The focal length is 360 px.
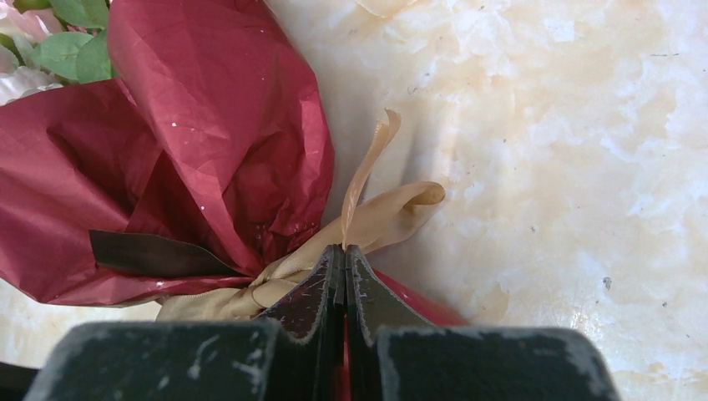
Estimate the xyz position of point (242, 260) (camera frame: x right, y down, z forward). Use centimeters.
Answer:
(-5.3, 2.7, 17.0)

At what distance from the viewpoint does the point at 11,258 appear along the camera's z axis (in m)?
0.18

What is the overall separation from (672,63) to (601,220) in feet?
0.31

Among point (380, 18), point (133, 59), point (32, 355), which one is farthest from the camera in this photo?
point (32, 355)

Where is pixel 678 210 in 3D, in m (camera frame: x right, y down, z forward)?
(0.166, 0.004, 0.183)

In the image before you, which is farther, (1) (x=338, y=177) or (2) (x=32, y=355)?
(2) (x=32, y=355)

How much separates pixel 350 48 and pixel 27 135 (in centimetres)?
19.7

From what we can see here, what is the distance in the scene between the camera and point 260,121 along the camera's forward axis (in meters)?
0.17

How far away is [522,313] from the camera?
0.20 m

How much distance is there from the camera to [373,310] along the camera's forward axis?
0.08m

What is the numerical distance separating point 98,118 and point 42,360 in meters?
0.23

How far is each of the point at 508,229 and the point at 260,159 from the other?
0.465 feet

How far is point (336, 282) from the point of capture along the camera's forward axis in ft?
0.33

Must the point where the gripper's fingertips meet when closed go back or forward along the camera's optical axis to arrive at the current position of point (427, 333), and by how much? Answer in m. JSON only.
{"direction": "back", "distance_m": 0.116}

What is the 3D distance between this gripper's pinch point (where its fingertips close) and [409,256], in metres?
0.08

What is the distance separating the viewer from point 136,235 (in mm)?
164

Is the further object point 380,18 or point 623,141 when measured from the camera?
point 380,18

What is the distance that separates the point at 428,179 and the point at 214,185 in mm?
127

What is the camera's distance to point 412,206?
0.21 m

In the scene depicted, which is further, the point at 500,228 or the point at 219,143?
the point at 500,228

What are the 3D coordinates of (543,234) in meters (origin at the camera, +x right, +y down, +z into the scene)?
(0.105, 0.017, 0.200)

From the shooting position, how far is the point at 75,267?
0.626 ft

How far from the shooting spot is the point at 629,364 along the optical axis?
0.18m

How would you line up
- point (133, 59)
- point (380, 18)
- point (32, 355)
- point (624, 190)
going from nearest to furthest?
point (133, 59) < point (624, 190) < point (380, 18) < point (32, 355)

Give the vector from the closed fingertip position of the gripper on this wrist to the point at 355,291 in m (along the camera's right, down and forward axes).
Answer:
(0.004, 0.003, -0.055)

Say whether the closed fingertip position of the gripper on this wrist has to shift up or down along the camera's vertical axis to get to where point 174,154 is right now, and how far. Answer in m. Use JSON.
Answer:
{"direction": "up", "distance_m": 0.042}

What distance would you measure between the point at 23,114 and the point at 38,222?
0.187 ft
